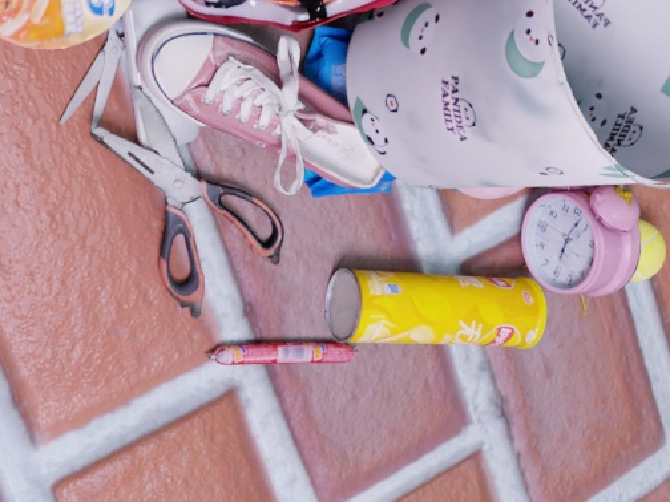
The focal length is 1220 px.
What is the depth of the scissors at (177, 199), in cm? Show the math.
Edge pixels: (103, 126), (195, 317)
Actual span across the view ≈ 18.5 cm
Span in pixels = sqrt((195 - 103)^2 + (317 - 126)^2) = 212 px
Depth = focal length * actual span / span in pixels = 1220 * 18.5 / 212 = 106.5 cm
